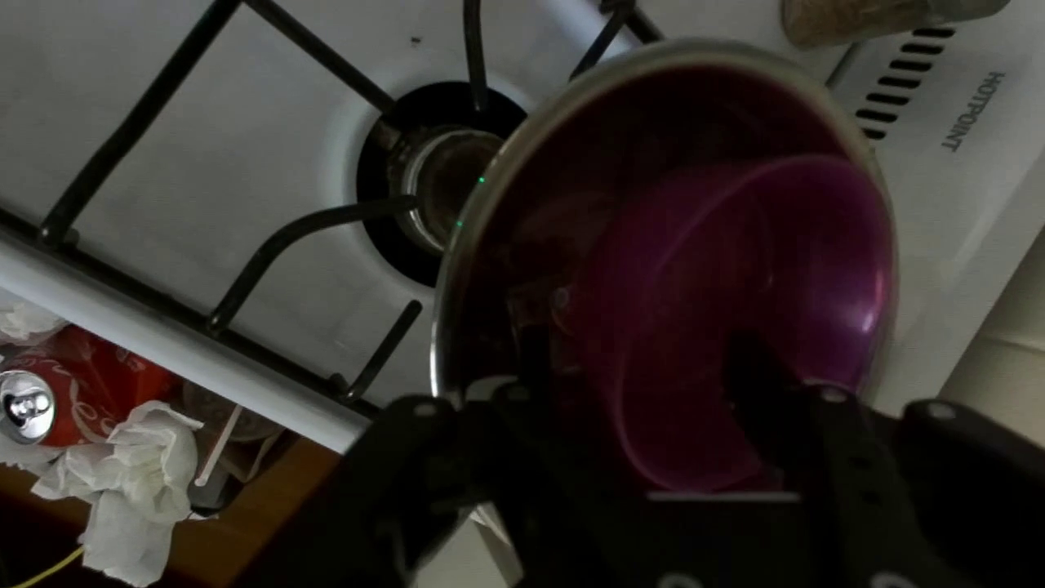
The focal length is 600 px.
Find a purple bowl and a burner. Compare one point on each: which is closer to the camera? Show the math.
Purple bowl: pixel (718, 278), depth ≈ 22.3 cm
Burner: pixel (450, 184), depth ≈ 27.6 cm
Compare the depths: 22.3 < 27.6
Answer: purple bowl
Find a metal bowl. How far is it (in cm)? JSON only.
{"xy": [710, 51], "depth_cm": 17.0}
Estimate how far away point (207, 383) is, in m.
0.248
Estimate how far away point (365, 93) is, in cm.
22.4
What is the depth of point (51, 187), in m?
0.226
